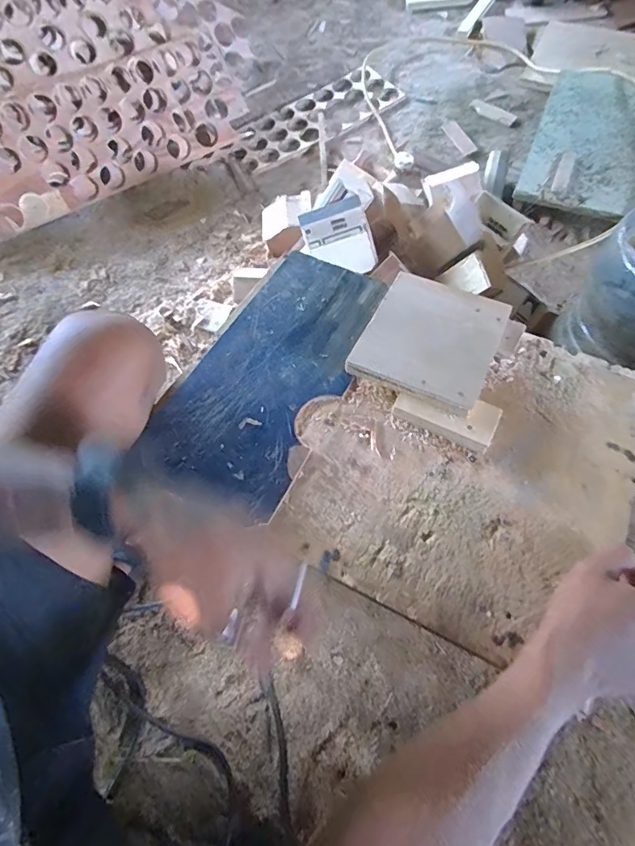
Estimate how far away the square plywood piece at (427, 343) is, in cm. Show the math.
Opposite edges: (371, 317), (491, 364)
True size ≈ 13.2 cm
Apparent size = √((491 − 371)² + (364 − 317)²) = 129 px
Focal length ≈ 450 px
Depth = focal length × true size ÷ apparent size = 450 × 13.2 ÷ 129 = 46.0 cm
